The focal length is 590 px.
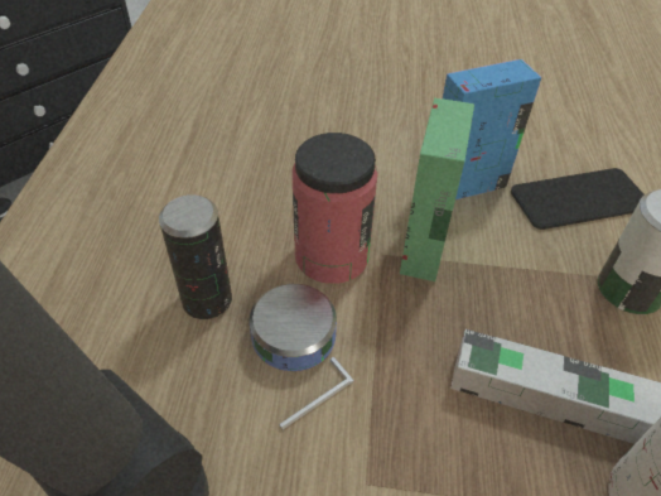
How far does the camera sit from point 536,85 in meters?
0.64

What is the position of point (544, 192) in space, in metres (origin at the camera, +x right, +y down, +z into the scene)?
(0.262, -0.068, 0.733)

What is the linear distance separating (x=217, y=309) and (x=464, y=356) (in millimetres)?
245

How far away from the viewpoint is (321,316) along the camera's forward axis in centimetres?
57.2

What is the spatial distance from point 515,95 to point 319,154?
235 mm

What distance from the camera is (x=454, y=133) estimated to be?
54.4 centimetres

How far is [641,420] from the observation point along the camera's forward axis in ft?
1.66

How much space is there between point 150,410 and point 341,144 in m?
0.30

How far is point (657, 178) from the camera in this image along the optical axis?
766mm

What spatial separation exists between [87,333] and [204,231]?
0.19 m

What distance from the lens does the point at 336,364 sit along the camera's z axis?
0.57 metres

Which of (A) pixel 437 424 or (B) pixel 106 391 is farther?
(A) pixel 437 424

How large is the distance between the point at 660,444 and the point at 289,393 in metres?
0.30

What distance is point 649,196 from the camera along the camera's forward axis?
0.56 meters

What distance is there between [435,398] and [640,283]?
231 millimetres

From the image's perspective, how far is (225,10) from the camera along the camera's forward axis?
104.9 centimetres

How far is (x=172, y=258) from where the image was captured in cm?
53.9

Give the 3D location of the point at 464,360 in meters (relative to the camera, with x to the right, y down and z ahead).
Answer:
(0.120, 0.100, 0.538)

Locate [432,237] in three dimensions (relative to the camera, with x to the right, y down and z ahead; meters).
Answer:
(0.102, -0.010, 0.597)
